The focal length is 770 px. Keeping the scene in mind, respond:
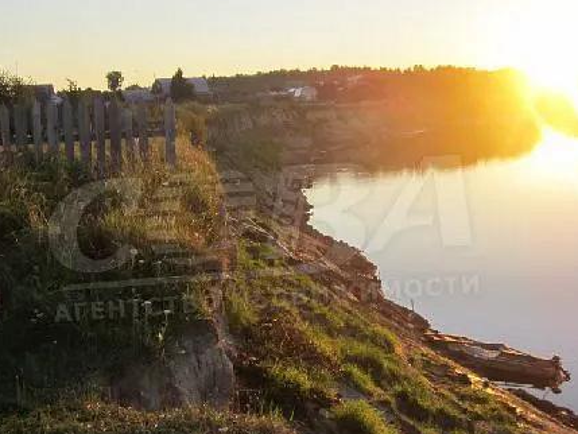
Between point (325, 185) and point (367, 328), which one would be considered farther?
point (325, 185)

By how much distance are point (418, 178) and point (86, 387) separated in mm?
42128

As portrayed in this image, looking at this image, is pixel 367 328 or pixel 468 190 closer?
pixel 367 328

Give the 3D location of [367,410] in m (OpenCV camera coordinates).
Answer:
(0.87, 2.17, 8.67)

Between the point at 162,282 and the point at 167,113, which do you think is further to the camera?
the point at 167,113

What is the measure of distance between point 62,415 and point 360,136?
7154 centimetres

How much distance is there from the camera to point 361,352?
11077 mm

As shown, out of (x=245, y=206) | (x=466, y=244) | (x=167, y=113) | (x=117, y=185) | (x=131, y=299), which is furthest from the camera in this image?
(x=466, y=244)

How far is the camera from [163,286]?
8.60 meters

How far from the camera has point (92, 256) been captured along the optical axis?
29.2ft

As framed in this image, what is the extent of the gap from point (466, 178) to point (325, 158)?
1462cm

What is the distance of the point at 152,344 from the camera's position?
7.68 metres

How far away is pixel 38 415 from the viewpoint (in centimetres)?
599

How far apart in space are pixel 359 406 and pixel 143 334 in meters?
2.57

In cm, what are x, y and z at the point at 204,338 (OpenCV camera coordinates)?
(-90, 128, 809)

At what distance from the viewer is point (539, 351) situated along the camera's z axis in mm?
18787

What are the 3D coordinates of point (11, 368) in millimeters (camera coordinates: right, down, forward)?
(-2511, 1370, 6916)

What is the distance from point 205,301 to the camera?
28.1ft

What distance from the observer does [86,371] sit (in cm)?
715

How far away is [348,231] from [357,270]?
33.5 ft

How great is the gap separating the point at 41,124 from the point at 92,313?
19.9 ft

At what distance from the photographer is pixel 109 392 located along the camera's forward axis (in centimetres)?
698

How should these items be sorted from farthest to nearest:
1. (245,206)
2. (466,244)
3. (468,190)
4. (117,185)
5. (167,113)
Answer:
(468,190) → (466,244) → (245,206) → (167,113) → (117,185)
